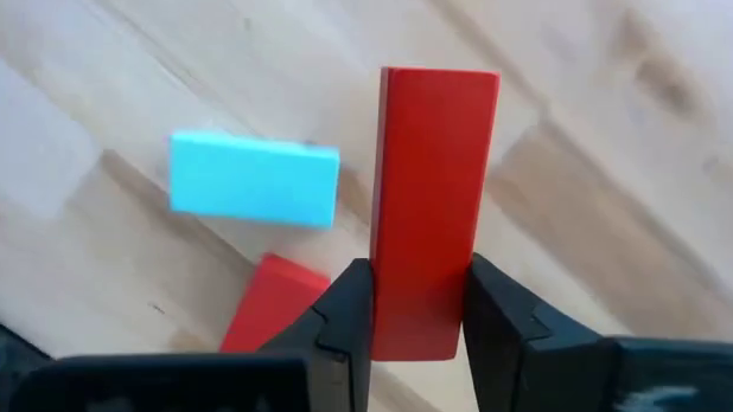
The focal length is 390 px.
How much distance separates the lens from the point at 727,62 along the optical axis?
0.148 metres

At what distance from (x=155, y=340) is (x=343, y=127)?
0.407ft

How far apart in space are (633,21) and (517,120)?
5.7 centimetres

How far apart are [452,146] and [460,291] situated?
3.4cm

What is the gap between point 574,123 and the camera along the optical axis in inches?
6.01

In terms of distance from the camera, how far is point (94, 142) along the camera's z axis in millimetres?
153

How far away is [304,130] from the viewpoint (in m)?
0.152

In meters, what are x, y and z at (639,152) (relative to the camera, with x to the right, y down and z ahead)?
(0.113, -0.022, 0.155)

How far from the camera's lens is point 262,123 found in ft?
0.497

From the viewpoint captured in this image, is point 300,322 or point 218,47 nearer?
point 300,322

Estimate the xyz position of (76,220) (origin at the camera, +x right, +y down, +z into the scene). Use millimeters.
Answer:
(-119, 6, 159)

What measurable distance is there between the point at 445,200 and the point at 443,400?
0.130 m

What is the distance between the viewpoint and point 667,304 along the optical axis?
0.552ft

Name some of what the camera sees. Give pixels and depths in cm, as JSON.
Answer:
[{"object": "teal block", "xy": [253, 180], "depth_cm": 14.3}, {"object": "long red block", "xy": [434, 195], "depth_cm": 8.6}]

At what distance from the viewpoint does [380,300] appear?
9.4 cm

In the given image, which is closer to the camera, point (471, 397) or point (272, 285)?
point (272, 285)

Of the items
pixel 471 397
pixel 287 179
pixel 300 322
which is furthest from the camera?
pixel 471 397

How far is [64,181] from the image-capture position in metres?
0.156
